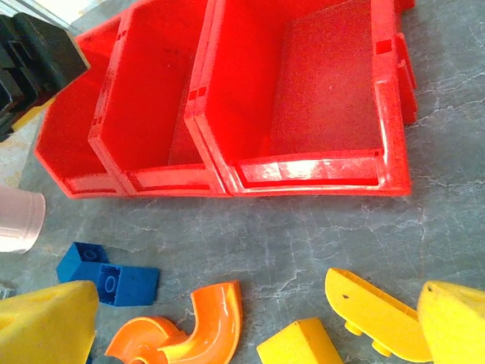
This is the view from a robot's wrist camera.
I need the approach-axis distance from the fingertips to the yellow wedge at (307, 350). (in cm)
4.4

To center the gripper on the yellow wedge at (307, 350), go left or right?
right

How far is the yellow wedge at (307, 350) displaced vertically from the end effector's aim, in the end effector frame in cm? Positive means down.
8.7

